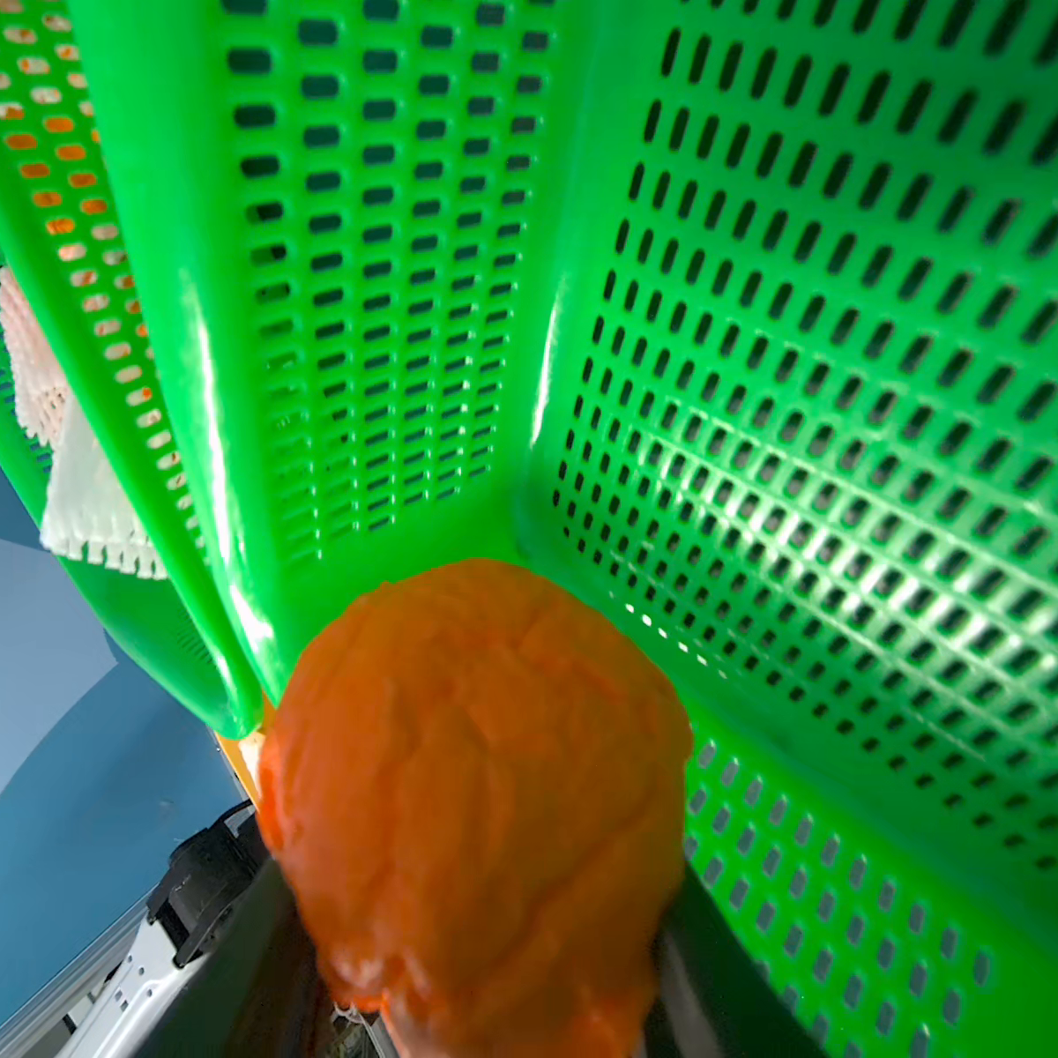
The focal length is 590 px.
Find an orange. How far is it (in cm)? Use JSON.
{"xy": [473, 762], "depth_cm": 7.2}
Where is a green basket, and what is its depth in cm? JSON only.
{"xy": [797, 317], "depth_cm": 12.4}
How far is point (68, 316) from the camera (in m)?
0.164
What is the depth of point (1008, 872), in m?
0.147
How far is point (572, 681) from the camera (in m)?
0.080
